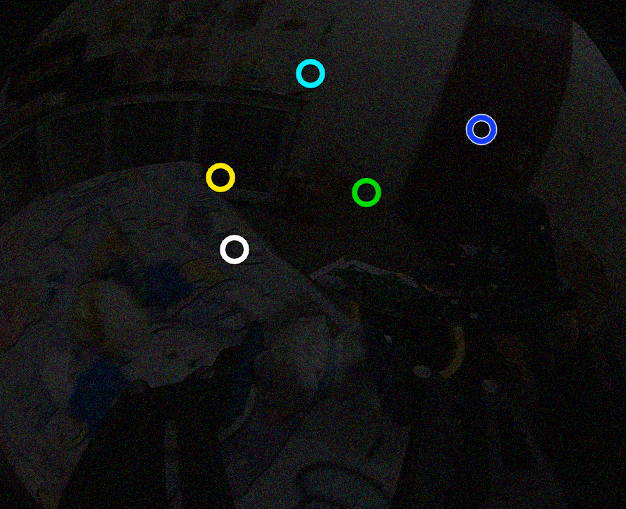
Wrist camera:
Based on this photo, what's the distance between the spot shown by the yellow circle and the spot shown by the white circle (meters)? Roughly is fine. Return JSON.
{"answer_m": 1.04}
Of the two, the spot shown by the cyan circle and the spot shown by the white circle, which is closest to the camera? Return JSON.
{"answer": "spot shown by the white circle"}
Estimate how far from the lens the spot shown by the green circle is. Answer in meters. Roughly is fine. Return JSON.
{"answer_m": 2.07}
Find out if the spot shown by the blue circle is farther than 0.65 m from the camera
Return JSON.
{"answer": true}
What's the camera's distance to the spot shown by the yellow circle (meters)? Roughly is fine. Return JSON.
{"answer_m": 1.21}
